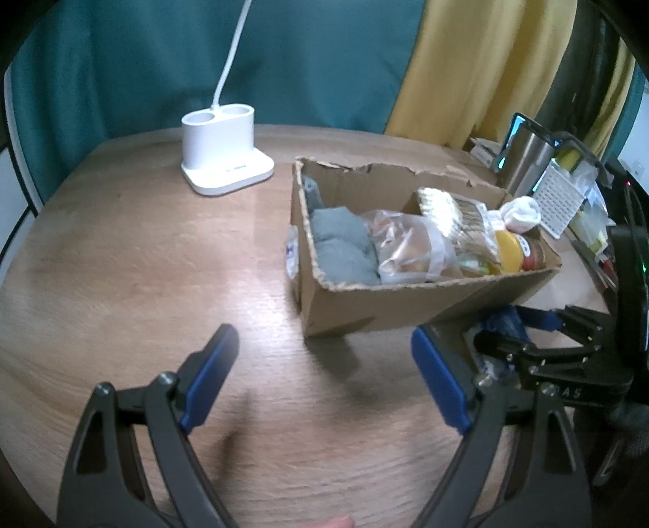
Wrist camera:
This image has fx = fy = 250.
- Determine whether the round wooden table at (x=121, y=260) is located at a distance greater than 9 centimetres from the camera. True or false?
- true
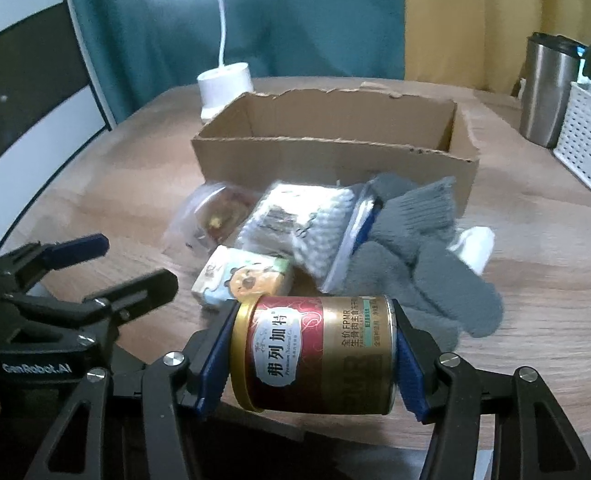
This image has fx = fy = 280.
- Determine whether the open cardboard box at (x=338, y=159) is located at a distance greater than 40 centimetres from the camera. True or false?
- false
